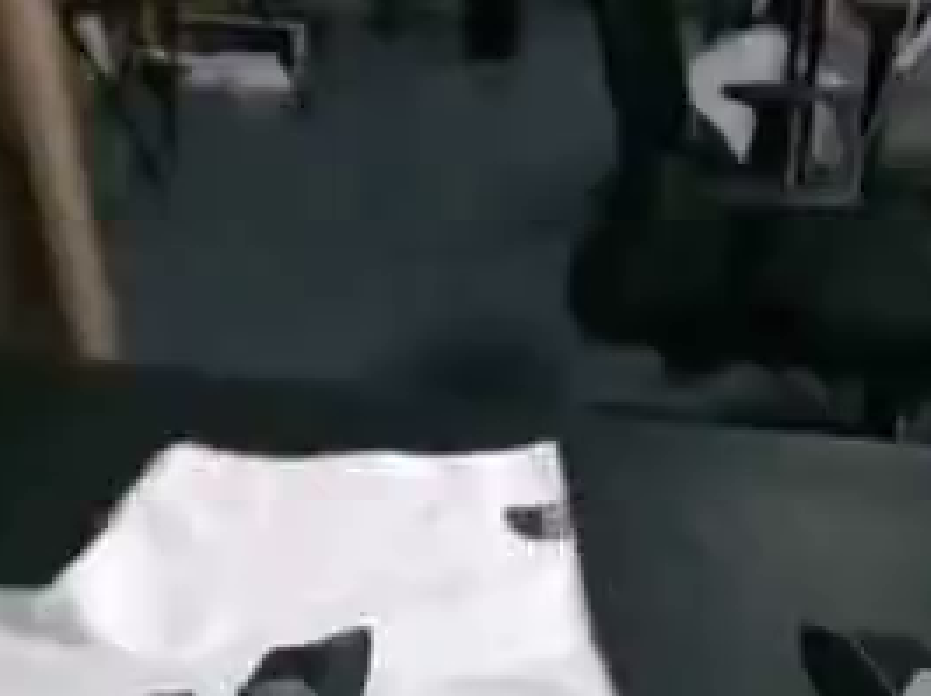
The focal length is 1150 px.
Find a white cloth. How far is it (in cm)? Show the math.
Position in the image: (260, 554)
Endpoints: (57, 606), (582, 601)
Span in pixels = sqrt((582 - 57)^2 + (606 - 601)^2) = 525 px
True span ≈ 19.6 cm
Distance from the camera = focal length * true span / span in pixels = 1150 * 19.6 / 525 = 42.9 cm
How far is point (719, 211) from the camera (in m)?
1.51
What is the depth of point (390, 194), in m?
3.52
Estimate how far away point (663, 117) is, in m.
1.57
